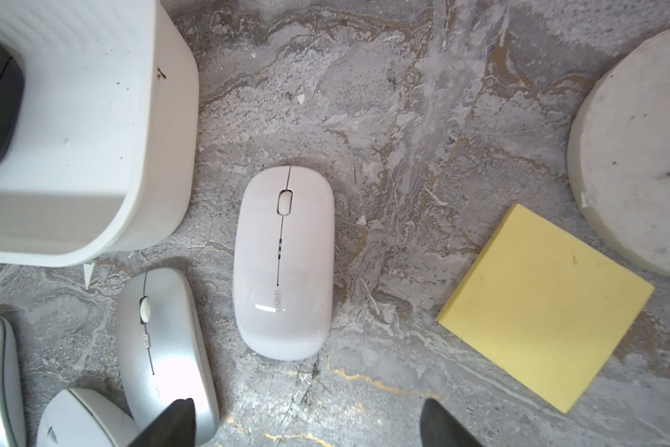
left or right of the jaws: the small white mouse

Left

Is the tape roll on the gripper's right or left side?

Right

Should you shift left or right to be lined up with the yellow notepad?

Right

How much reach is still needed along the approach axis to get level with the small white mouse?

0.053 m

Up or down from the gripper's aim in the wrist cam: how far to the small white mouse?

0.098 m down

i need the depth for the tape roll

0.151 m

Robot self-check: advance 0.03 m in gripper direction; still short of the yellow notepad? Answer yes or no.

Yes

